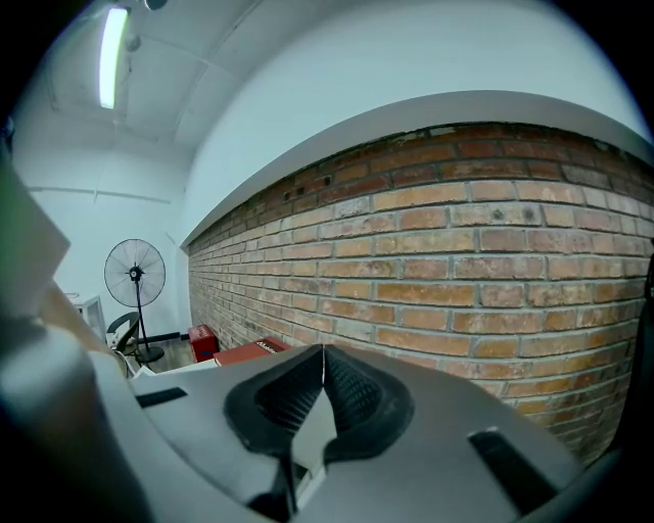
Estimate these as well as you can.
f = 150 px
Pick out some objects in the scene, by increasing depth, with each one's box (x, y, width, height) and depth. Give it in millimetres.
1. red box: [214, 337, 78, 29], 507 mm
2. red box: [188, 325, 30, 38], 935 mm

